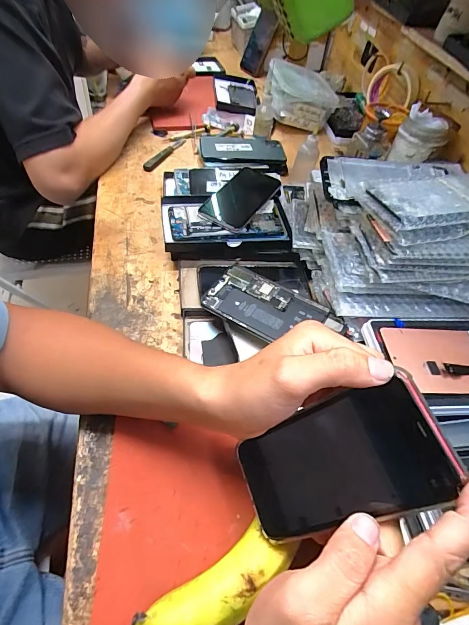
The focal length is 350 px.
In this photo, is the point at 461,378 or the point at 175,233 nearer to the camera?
the point at 461,378

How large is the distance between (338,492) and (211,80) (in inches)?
34.90

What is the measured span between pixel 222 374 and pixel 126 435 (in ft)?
0.47

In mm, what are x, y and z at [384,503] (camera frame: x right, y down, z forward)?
(88, 112, 210)

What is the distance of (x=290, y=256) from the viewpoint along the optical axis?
494 mm

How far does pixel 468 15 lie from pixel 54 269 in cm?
85.3

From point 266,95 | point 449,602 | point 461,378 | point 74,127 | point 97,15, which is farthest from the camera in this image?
point 97,15

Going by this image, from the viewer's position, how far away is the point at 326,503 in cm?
23.5

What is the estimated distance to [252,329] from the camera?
383 mm

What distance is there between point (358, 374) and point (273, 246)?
30.7 cm

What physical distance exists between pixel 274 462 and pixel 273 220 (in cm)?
33.7

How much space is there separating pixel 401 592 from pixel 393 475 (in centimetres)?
5.5

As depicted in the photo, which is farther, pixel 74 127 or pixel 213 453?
pixel 74 127

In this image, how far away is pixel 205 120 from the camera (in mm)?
704

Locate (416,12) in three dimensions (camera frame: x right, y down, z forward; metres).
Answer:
(0.275, -0.455, 0.542)

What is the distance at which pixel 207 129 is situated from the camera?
2.288 feet

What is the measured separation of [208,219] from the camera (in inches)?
18.66

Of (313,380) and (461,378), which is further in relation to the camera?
(461,378)

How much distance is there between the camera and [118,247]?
0.48 metres

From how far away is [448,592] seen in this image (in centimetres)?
27.6

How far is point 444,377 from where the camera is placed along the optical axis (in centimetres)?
33.9

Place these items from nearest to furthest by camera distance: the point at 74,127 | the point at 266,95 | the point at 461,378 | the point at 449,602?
the point at 449,602 < the point at 461,378 < the point at 74,127 < the point at 266,95

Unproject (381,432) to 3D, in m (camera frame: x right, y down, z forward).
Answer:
(0.089, 0.072, 0.217)
